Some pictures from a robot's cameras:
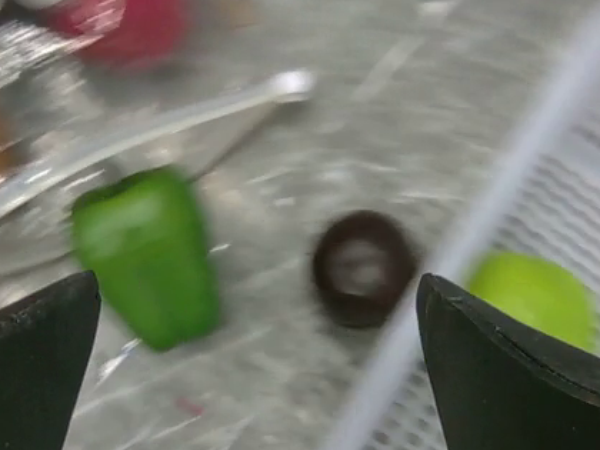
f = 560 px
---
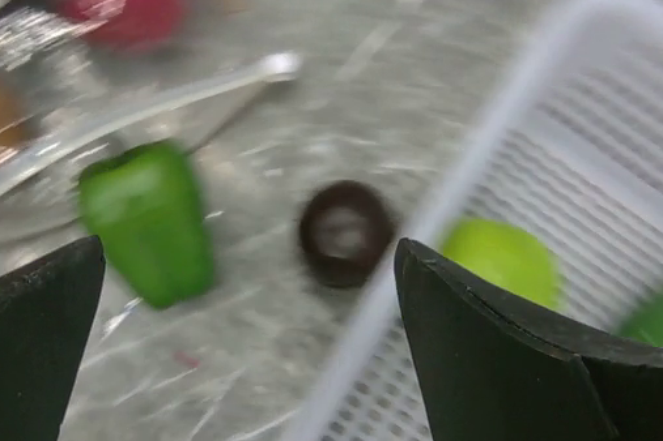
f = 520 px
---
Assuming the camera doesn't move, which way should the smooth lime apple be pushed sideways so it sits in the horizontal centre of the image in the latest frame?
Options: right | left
left
